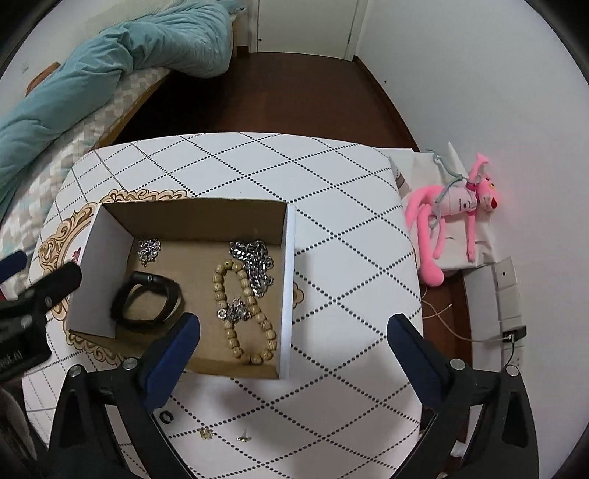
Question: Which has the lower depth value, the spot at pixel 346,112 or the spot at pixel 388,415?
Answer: spot at pixel 388,415

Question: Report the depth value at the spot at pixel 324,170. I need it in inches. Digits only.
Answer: 11

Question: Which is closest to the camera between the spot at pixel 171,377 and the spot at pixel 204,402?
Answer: spot at pixel 171,377

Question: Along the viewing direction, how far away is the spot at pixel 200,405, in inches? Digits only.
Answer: 6

